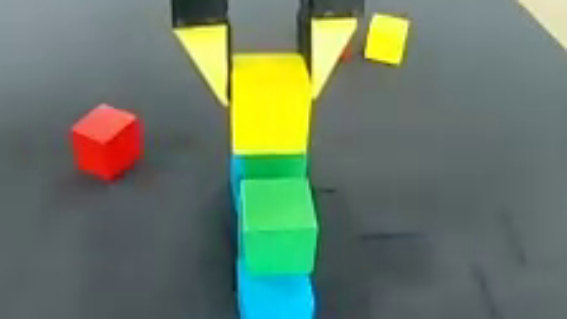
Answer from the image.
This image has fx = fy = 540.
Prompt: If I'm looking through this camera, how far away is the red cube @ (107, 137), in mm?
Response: 283 millimetres

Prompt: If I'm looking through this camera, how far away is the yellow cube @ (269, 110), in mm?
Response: 209 millimetres

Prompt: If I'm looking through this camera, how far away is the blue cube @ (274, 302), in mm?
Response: 222 millimetres

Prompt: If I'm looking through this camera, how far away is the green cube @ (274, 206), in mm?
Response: 219 millimetres

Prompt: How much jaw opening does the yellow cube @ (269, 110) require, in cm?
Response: 3.1 centimetres

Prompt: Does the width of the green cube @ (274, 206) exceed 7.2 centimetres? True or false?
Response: false

